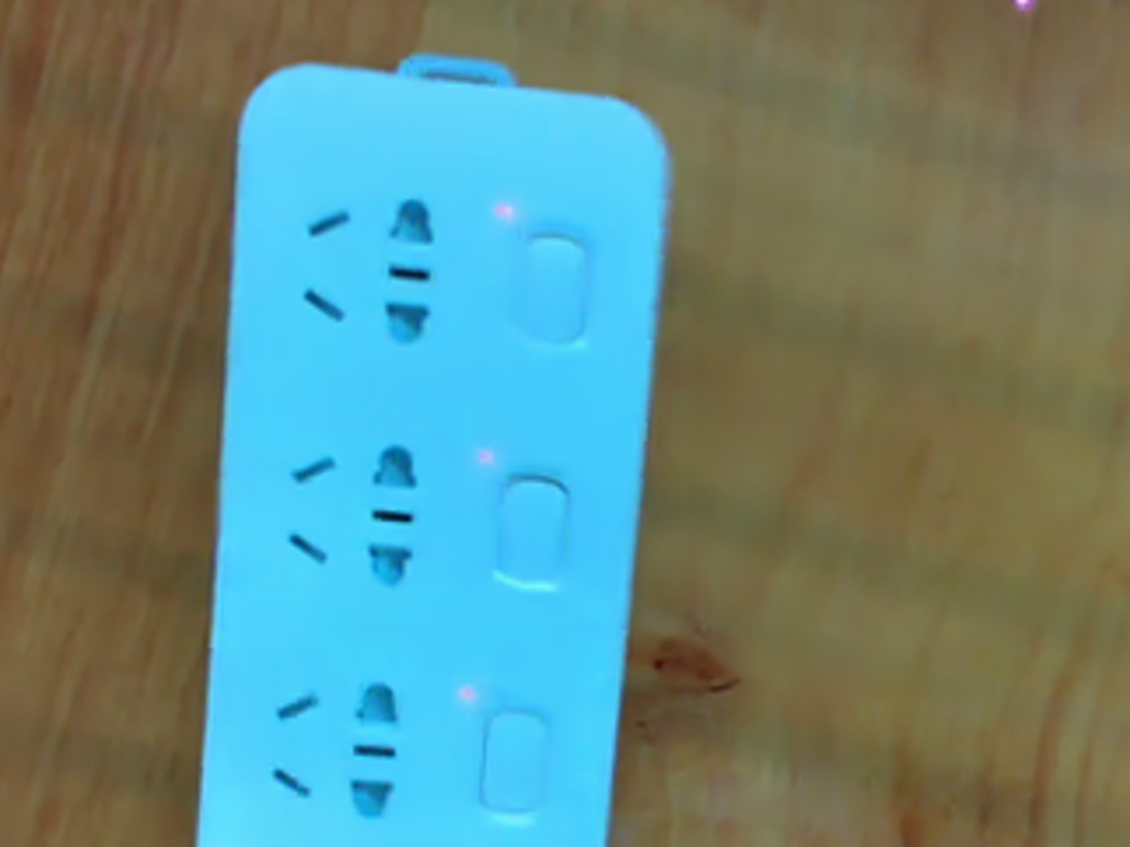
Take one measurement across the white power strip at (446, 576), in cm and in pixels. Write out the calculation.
Actual size ≈ 7.4 cm
Edge pixels: (216, 561), (628, 588)
Size in pixels = √((628 - 216)² + (588 - 561)²) = 413 px
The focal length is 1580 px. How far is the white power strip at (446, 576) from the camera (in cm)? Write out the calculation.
Depth = focal length × actual size / size in pixels = 1580 × 7.4 / 413 = 28.3 cm
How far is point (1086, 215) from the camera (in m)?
0.312
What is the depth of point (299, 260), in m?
0.275
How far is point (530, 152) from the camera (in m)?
0.276
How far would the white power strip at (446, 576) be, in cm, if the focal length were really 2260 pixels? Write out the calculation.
Depth = focal length × actual size / size in pixels = 2260 × 7.4 / 413 = 40.5 cm
